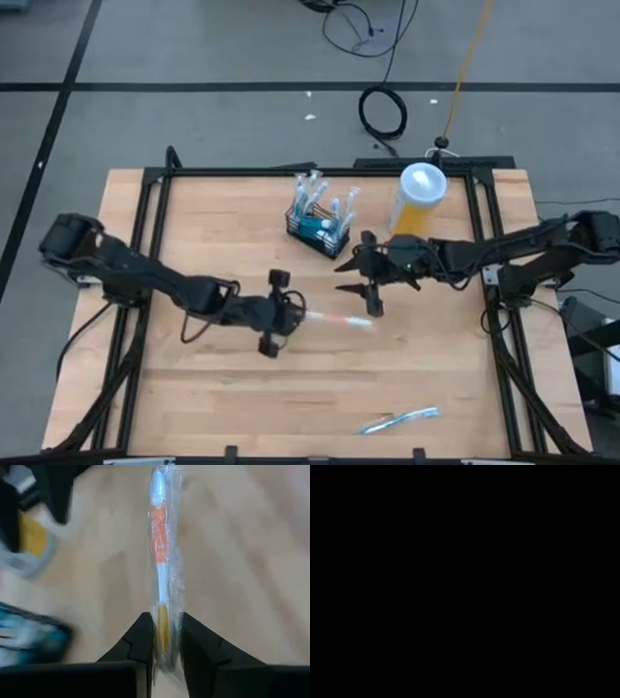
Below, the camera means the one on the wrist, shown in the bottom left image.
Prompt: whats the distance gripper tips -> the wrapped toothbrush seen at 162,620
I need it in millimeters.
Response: 14 mm

